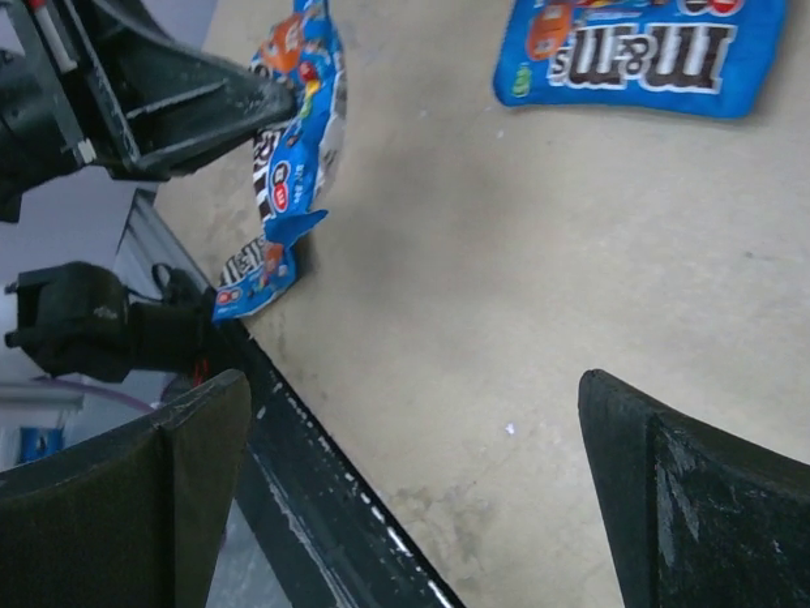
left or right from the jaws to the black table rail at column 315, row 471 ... left
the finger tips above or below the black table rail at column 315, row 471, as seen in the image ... above
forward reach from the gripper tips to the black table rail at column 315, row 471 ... 88 mm
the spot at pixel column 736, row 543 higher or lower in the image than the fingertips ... lower
